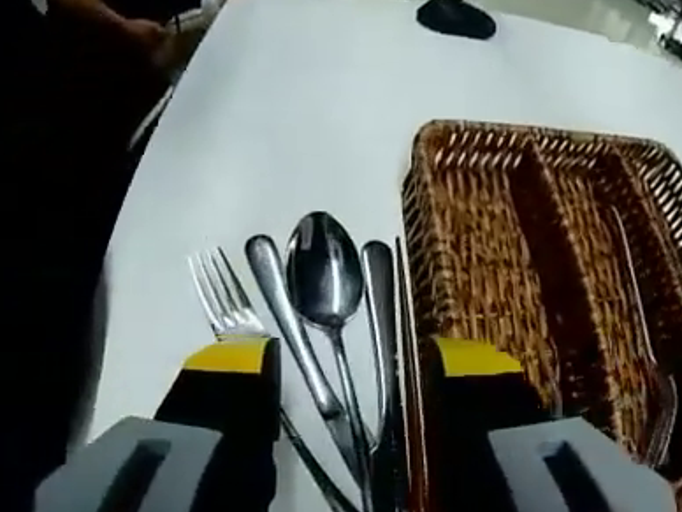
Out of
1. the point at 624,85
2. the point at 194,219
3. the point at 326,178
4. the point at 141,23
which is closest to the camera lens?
the point at 194,219

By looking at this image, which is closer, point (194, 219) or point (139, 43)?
point (194, 219)

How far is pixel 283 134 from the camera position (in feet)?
0.91

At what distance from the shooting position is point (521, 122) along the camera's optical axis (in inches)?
11.81

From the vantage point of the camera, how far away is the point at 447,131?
22.0 centimetres

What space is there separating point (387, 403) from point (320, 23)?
389 millimetres

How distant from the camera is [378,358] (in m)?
0.20

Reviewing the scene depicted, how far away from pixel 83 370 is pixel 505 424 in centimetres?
22.2

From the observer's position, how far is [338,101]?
299 mm

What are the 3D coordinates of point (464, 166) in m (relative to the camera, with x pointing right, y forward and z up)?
(0.090, 0.253, 0.063)

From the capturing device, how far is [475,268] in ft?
0.73

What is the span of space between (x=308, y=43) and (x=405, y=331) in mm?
307

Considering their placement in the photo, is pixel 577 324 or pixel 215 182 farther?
pixel 215 182

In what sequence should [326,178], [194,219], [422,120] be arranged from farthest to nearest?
1. [422,120]
2. [326,178]
3. [194,219]

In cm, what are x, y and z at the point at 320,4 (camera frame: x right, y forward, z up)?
(-2.7, 39.4, 31.6)

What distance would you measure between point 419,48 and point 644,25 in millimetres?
4591

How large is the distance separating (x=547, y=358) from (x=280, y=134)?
9.70 inches

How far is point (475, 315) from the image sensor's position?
0.683 ft

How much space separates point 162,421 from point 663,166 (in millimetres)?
381

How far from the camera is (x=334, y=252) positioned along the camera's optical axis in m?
0.20

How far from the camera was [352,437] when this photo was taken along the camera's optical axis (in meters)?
0.18

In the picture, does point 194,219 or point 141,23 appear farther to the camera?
point 141,23

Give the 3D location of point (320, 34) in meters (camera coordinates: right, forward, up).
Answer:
(-0.023, 0.355, 0.240)
